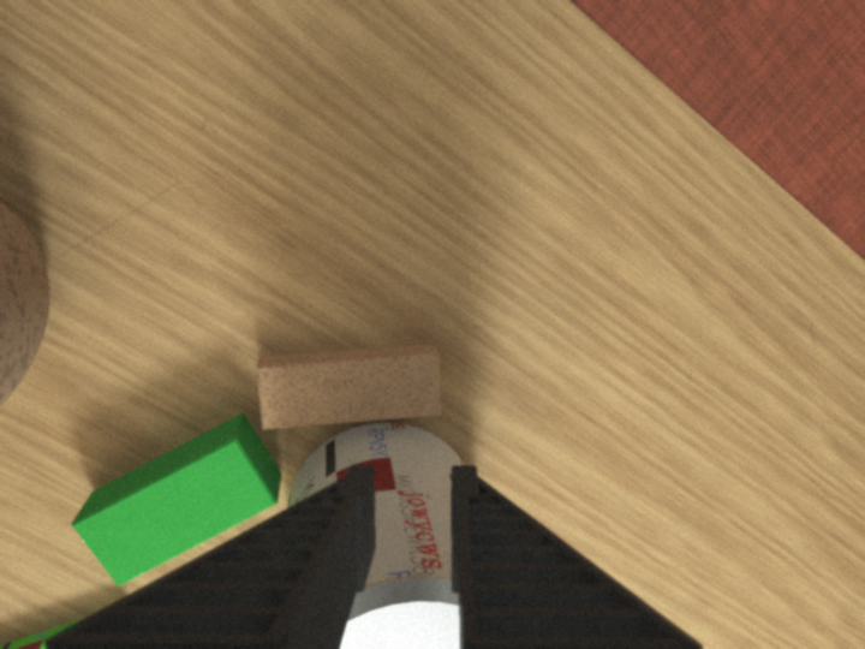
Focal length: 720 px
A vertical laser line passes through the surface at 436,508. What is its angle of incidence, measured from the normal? 90 deg
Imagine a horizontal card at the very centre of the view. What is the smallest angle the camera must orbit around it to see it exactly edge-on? 73 deg
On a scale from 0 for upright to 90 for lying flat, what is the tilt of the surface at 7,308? 1 deg
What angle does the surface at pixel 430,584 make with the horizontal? 47 deg
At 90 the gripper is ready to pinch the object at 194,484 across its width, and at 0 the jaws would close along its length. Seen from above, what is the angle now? 26 deg
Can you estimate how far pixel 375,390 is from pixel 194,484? 3 inches
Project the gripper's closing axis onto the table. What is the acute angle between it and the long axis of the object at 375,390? 1 deg
